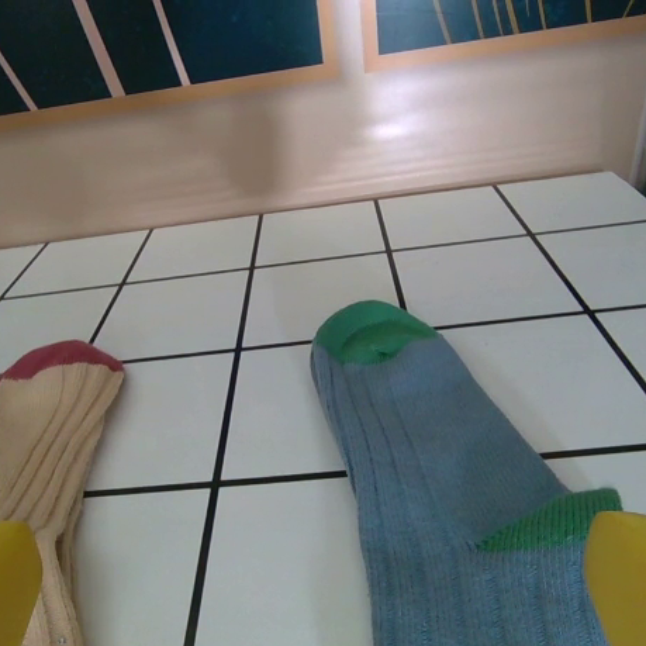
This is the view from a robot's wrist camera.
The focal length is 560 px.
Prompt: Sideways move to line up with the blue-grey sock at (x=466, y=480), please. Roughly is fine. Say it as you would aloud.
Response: Six centimetres to the right.

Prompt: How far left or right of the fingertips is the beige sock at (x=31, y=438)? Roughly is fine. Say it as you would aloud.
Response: Thirteen centimetres to the left.

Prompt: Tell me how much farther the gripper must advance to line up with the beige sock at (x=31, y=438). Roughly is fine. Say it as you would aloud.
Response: Fifteen centimetres.

